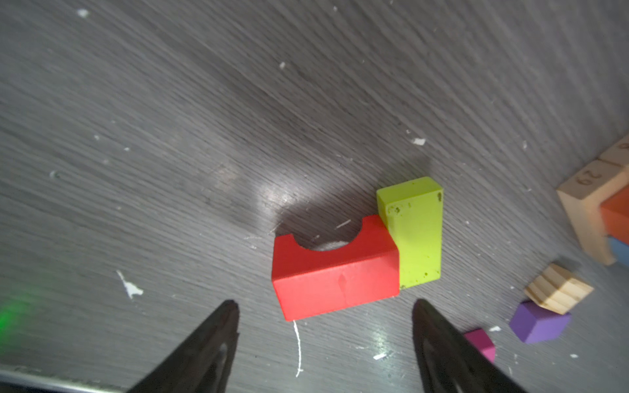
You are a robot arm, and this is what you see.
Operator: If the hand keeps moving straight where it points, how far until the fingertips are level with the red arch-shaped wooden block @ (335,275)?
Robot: 0.5 in.
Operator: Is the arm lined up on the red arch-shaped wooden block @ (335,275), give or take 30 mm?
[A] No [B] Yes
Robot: B
